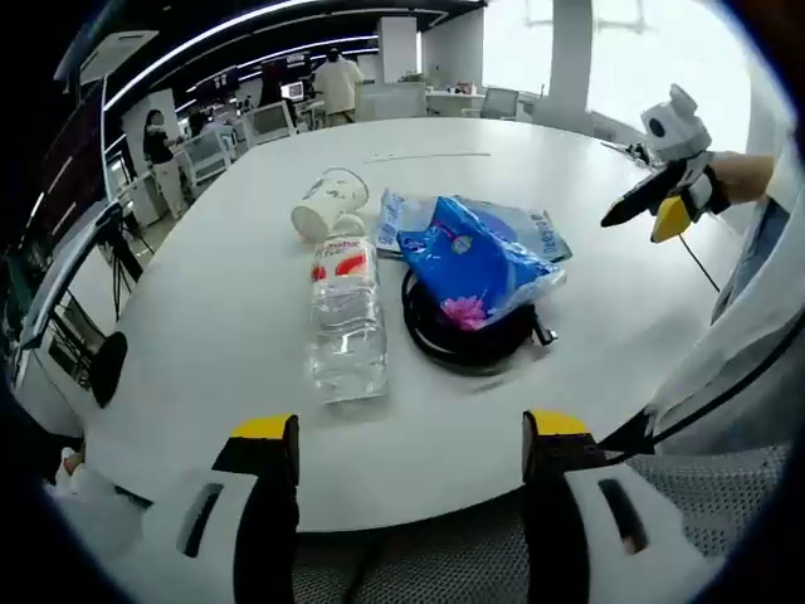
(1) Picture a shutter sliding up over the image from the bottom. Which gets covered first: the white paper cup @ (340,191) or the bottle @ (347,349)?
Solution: The bottle
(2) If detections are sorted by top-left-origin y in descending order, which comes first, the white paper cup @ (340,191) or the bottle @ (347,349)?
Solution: The bottle
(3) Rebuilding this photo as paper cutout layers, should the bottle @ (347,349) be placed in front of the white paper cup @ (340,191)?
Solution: Yes
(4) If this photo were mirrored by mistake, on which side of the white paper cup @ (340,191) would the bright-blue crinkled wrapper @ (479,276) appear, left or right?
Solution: Left
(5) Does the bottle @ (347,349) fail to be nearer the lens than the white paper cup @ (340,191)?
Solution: No
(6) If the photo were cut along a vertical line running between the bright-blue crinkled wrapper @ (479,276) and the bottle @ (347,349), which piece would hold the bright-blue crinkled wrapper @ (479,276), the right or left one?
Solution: Right
